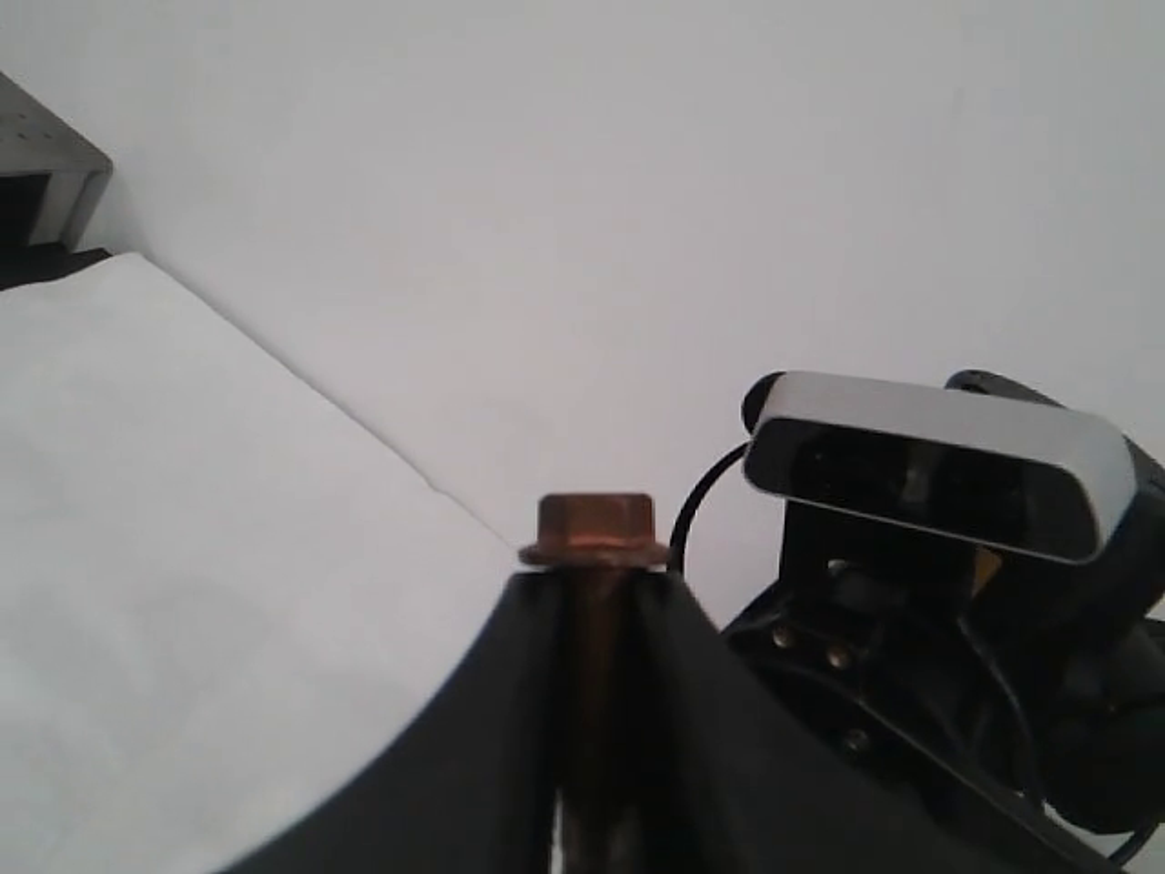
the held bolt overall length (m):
0.015
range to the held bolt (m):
0.112
